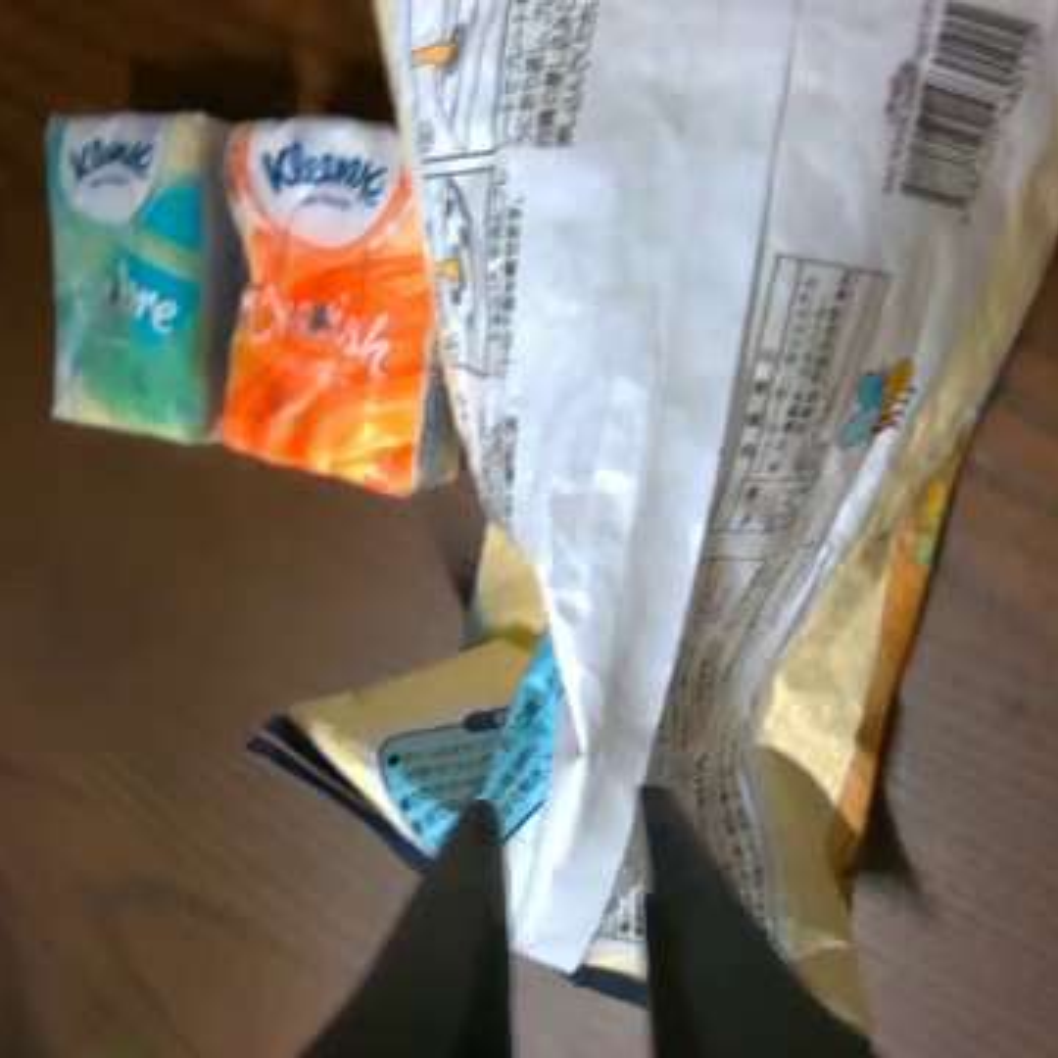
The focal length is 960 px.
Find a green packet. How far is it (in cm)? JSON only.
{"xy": [145, 239], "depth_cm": 21.1}
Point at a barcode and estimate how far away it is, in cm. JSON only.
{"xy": [980, 48], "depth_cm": 12.6}
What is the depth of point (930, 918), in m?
0.200
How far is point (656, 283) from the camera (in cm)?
12.9
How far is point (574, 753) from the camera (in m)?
0.147
